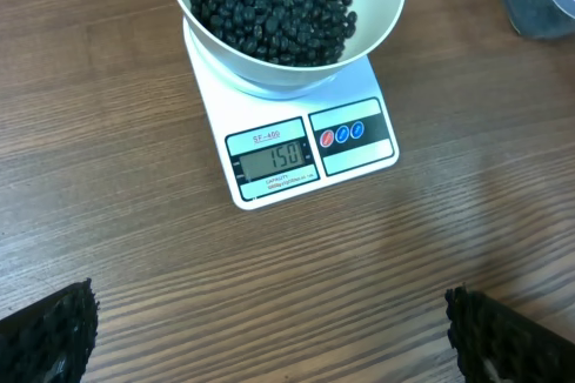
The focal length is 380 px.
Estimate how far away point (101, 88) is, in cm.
31.7
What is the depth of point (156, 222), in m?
0.30
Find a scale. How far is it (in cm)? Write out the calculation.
Position in the image: (306, 138)
Edge pixels: (209, 118), (371, 68)
Size in the image = √((371 - 209)² + (118 - 68)²) = 170 px
Physical size ≈ 15.0 cm
Depth = focal length · physical size / size in the image = 380 · 15.0 / 170 = 33.5 cm
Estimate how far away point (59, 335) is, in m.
0.08
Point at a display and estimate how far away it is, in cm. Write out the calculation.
Position in the image: (263, 163)
Edge pixels: (242, 169), (301, 152)
Size in the image = √((301 - 242)² + (169 - 152)²) = 61 px
Physical size ≈ 5.1 cm
Depth = focal length · physical size / size in the image = 380 · 5.1 / 61 = 31.8 cm
